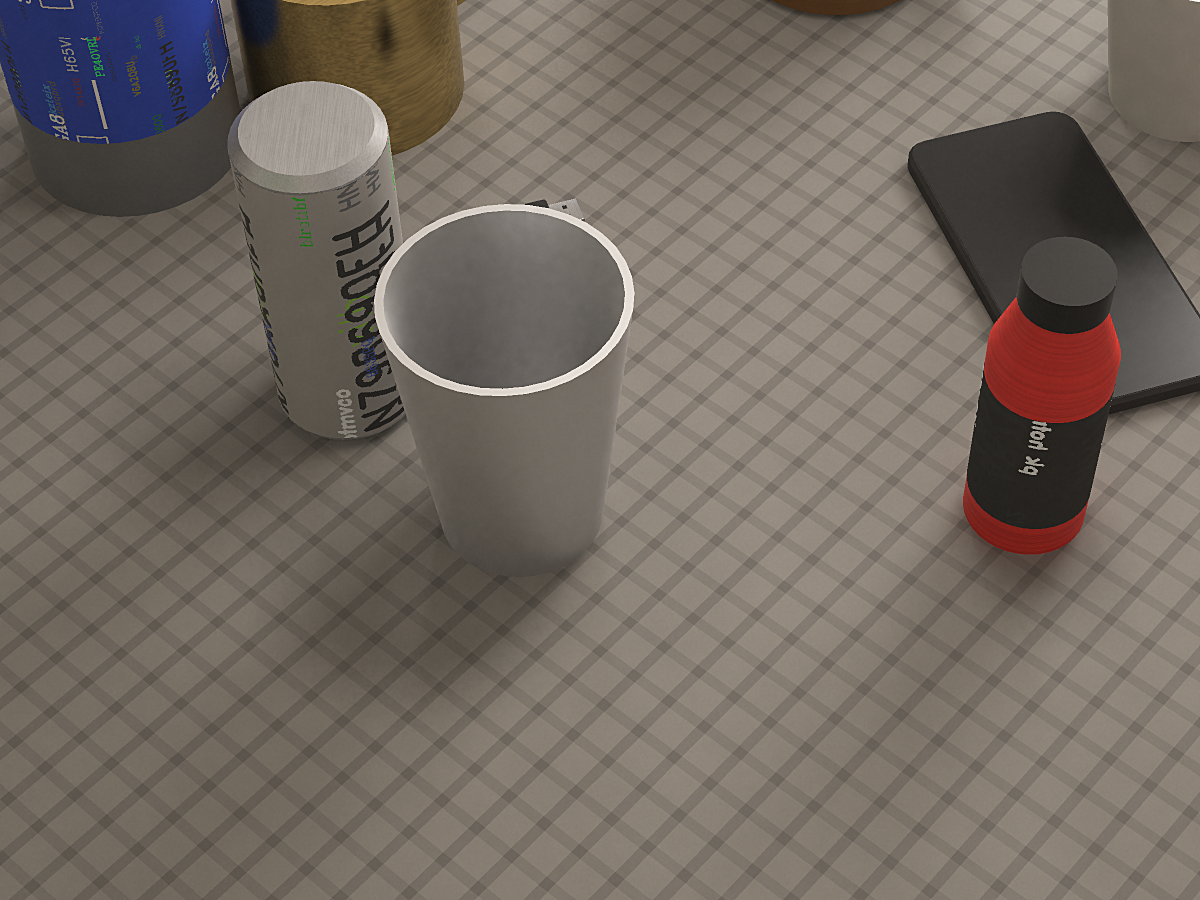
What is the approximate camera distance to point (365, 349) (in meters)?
0.812

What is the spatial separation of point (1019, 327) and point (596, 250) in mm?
139

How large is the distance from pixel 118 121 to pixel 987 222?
337 millimetres

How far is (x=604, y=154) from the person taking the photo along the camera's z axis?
3.092ft

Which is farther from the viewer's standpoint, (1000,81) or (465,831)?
(1000,81)

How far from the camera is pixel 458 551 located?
814 millimetres

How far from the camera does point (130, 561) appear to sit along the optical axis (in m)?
0.819

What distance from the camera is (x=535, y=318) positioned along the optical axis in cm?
79.7

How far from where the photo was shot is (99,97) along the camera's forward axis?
0.877 meters

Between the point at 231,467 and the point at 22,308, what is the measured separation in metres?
0.120

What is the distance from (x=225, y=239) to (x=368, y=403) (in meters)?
0.125

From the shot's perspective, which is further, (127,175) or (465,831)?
(127,175)

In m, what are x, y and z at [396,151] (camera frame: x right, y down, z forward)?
(-0.083, -0.122, 0.944)

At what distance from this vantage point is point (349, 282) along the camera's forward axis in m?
0.784

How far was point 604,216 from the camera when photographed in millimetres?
920

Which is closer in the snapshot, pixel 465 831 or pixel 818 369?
pixel 465 831

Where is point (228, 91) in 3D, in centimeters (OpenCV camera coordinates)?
(-14.8, -14.3, 92.4)
